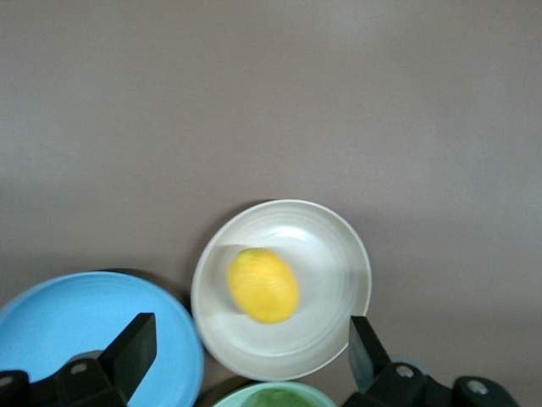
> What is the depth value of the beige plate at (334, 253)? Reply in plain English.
Somewhere near 15 in.
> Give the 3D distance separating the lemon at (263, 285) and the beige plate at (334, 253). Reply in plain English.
Close to 4 in.
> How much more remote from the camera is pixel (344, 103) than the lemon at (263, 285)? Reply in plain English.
Depth difference is 3 in.
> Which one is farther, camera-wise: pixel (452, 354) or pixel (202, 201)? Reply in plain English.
My answer is pixel (452, 354).
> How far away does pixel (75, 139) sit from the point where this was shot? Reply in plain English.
That's 13 in.
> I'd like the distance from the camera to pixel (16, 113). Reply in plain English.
12 in.
